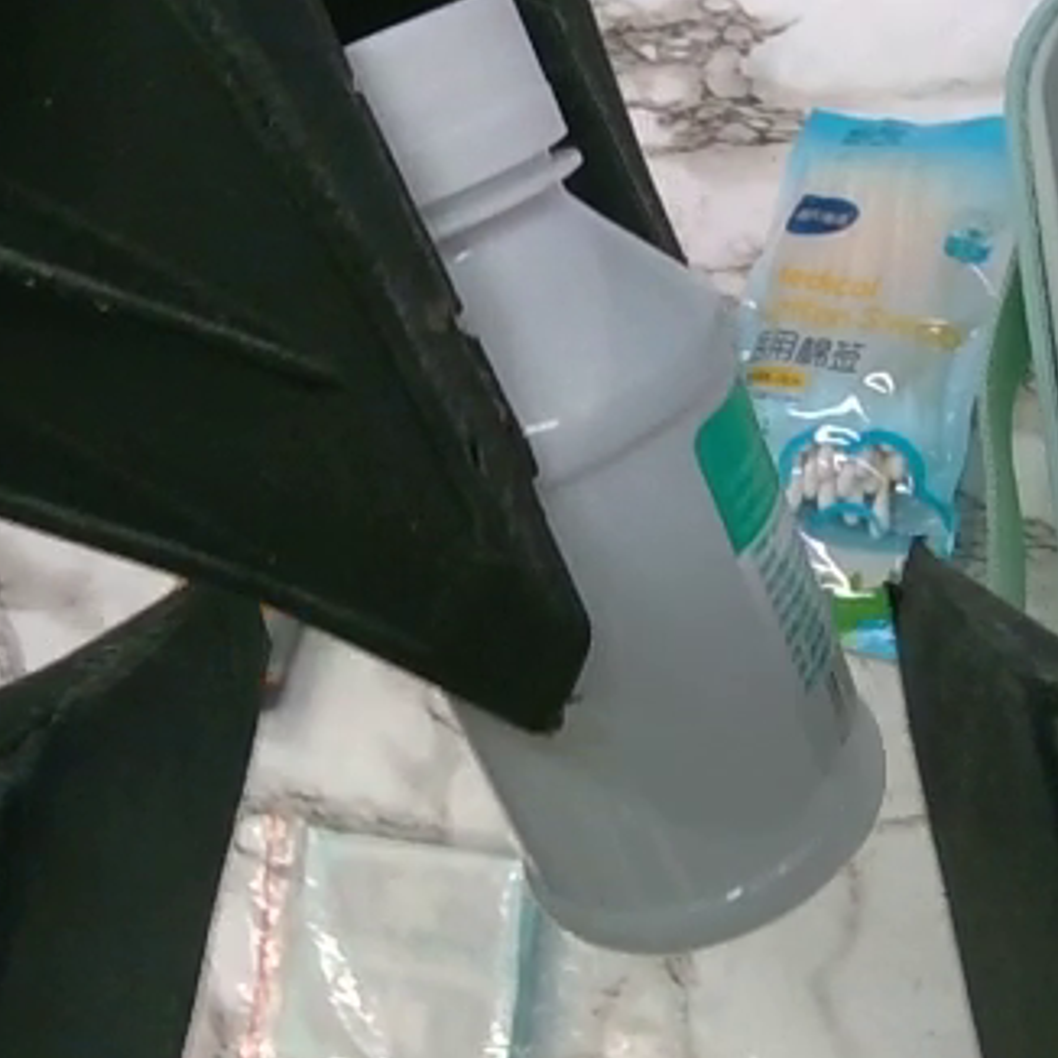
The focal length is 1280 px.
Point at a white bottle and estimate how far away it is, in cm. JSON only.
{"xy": [705, 787], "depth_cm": 12.9}
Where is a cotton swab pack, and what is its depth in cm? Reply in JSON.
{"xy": [871, 296], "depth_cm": 38.7}
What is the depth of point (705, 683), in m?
0.12
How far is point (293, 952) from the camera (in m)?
0.41
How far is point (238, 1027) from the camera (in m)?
0.41
